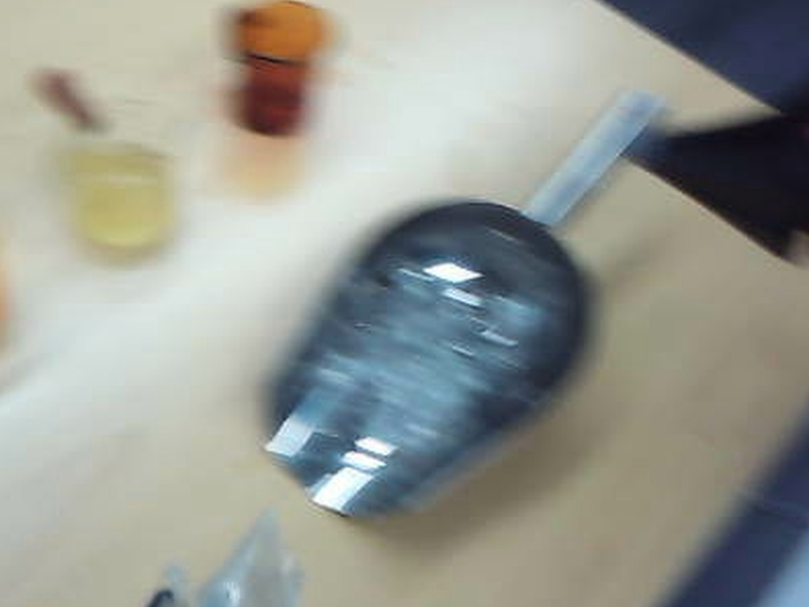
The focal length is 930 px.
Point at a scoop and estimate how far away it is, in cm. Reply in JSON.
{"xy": [431, 357], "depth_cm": 45.1}
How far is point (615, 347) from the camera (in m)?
0.492
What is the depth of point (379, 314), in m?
0.462
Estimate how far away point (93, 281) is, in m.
0.490
